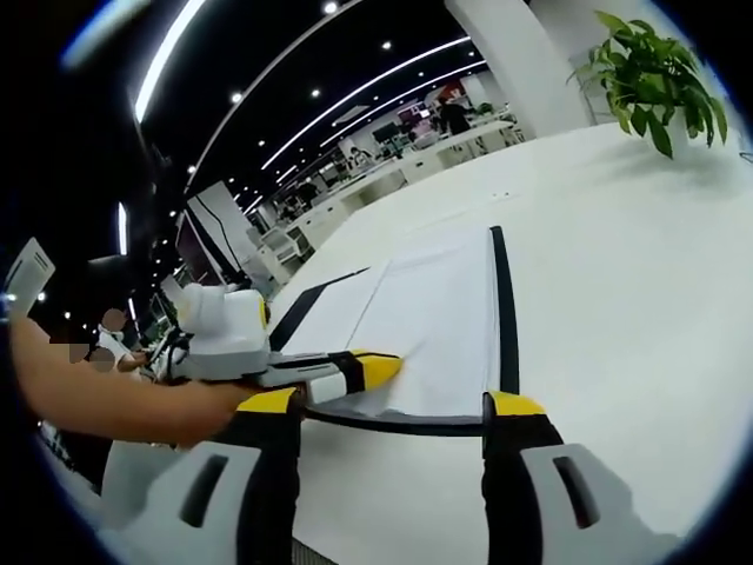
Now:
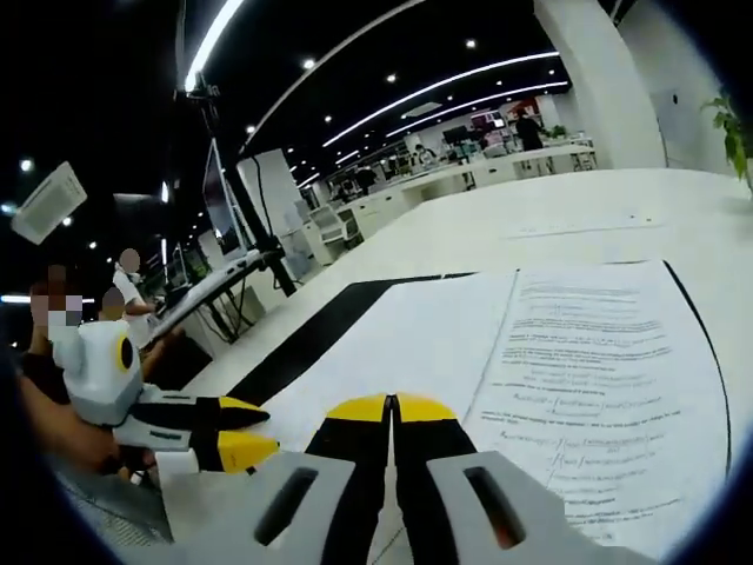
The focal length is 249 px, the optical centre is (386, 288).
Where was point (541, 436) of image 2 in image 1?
[378, 335]
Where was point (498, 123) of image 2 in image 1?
[424, 113]
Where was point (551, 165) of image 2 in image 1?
[481, 143]
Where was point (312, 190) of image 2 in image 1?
[258, 213]
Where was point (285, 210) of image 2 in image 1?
[239, 240]
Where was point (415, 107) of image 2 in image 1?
[344, 113]
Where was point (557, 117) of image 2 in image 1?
[483, 93]
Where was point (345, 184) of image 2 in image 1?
[289, 200]
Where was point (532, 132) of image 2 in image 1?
[458, 115]
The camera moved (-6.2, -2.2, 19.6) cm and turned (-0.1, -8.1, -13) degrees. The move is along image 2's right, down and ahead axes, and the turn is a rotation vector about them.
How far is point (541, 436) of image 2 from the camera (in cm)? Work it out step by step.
In image 1: (378, 335)
Lens distortion: too large to triangulate
Depth by eye ≈ 9.5 cm
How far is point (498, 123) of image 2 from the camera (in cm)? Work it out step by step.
In image 1: (424, 113)
Lens distortion: too large to triangulate
Depth by eye ≈ 368.7 cm
